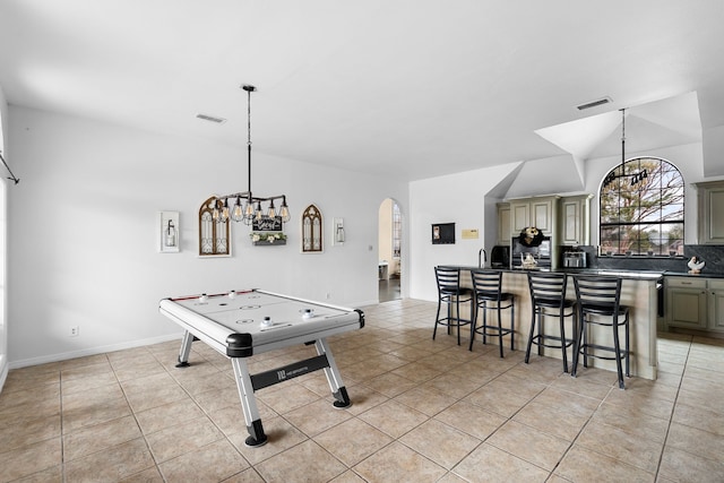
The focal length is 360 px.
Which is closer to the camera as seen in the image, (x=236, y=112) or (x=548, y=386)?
(x=548, y=386)

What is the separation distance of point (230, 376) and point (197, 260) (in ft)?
6.98

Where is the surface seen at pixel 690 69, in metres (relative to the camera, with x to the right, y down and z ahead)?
(2.76, -1.44, 3.01)

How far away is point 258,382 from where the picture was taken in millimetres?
2775

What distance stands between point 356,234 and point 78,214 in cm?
444

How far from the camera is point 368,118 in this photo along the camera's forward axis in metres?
4.29

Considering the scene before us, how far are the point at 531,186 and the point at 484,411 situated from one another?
534 cm

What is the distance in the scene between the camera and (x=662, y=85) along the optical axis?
3.31 meters

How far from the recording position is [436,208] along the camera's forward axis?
795 cm

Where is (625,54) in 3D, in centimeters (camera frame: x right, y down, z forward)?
(204, -145, 279)

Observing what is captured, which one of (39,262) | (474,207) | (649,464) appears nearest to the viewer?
(649,464)

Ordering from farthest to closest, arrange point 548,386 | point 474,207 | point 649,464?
point 474,207 > point 548,386 > point 649,464

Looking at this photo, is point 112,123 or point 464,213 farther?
point 464,213

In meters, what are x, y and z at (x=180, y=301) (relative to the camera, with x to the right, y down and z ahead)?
(-1.99, 0.66, 3.94)

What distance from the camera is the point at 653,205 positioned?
602 cm

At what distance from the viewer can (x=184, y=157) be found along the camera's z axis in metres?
5.07

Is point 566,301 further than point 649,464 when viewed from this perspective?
Yes

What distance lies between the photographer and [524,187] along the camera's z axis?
7148 millimetres

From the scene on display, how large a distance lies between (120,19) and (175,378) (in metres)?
3.14

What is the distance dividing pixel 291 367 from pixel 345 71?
2.56 metres

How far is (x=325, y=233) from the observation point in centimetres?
677

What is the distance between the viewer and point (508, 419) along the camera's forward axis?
279 centimetres

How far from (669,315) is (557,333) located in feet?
8.31
